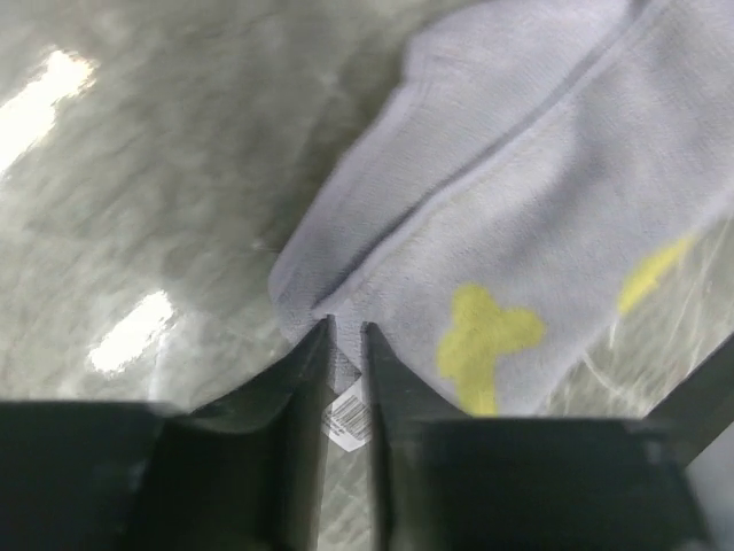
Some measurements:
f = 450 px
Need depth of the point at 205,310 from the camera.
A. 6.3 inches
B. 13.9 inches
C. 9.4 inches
A.
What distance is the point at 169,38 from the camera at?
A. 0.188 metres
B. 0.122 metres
B.
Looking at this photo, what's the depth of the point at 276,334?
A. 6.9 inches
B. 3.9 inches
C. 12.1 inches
A.
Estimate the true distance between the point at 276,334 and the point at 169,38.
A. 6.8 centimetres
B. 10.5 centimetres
B.
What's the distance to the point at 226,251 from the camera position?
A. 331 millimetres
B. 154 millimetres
B.
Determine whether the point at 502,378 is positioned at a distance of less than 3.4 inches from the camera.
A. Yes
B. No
B.
